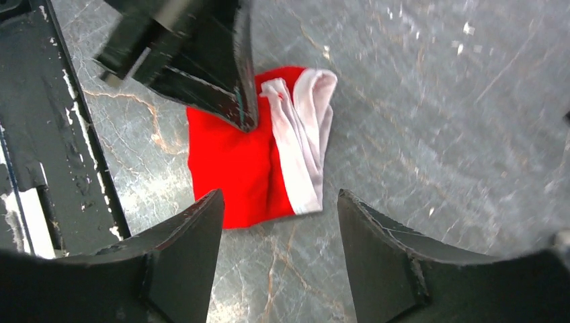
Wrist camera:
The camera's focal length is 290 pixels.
Question: Fingertips: closer than 91 mm to the red cloth at (234, 159)? Reply YES or NO.
Answer: YES

